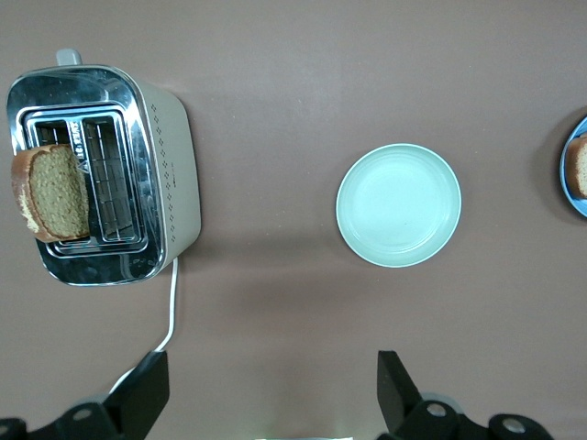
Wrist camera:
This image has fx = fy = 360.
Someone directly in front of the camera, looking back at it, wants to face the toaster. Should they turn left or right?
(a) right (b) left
a
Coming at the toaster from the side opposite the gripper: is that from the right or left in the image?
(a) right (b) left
b
